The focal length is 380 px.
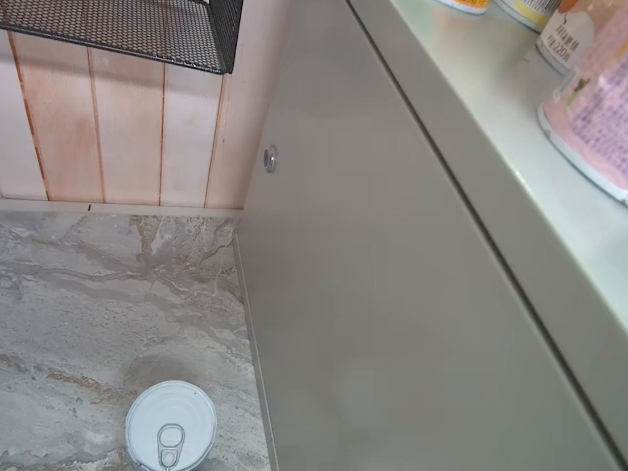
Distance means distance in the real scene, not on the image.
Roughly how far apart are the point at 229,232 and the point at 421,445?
0.422m

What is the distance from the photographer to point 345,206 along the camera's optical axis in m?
0.247

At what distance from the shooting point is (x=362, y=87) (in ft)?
0.760

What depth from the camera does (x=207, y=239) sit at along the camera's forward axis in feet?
1.720

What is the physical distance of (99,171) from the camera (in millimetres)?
501

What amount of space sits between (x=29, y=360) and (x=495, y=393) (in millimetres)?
414

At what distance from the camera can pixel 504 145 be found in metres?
0.147

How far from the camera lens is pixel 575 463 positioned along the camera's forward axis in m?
0.108

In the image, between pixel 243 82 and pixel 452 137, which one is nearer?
pixel 452 137

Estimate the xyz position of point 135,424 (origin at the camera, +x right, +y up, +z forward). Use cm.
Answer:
(-14.9, -14.7, 29.9)

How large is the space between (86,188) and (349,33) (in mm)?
420

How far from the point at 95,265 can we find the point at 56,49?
211 mm

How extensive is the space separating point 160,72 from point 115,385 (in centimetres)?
32.1

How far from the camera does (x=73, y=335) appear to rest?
386 millimetres

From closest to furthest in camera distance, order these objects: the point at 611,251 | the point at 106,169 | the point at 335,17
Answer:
the point at 611,251 < the point at 335,17 < the point at 106,169

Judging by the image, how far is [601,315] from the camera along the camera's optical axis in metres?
0.106

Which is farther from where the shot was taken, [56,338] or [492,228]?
[56,338]

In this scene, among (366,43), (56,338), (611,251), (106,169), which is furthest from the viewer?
(106,169)

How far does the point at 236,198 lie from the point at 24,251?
27.9cm

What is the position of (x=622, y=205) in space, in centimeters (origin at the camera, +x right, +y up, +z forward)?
(11.8, 1.0, 15.2)

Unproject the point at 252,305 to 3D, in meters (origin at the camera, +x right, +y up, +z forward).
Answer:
(-0.073, -0.080, 0.443)

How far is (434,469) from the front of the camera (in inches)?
6.36

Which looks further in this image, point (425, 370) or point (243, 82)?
point (243, 82)
